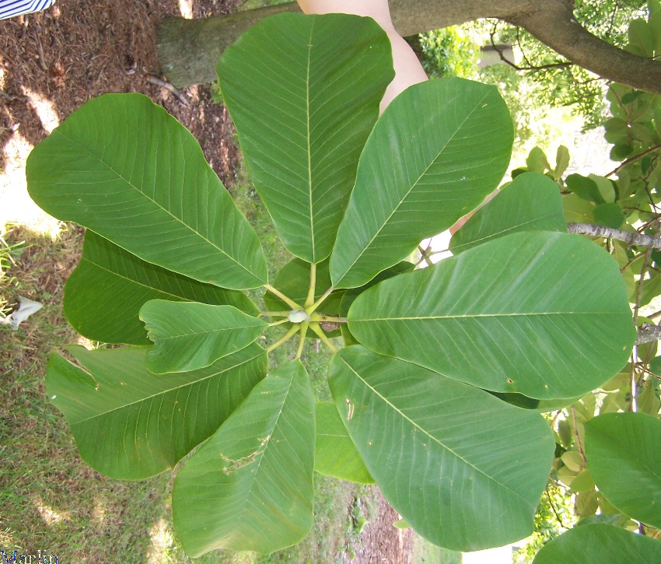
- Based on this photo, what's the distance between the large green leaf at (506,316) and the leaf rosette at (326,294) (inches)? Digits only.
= 7.3
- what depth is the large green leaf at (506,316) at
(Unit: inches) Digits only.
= 31.2
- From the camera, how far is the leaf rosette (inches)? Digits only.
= 34.1
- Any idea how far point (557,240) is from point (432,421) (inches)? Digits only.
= 8.3
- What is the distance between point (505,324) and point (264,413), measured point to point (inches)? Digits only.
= 9.8
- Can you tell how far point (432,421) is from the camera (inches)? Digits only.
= 32.4
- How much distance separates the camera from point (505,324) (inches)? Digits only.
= 31.1
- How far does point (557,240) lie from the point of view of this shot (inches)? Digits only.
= 30.8
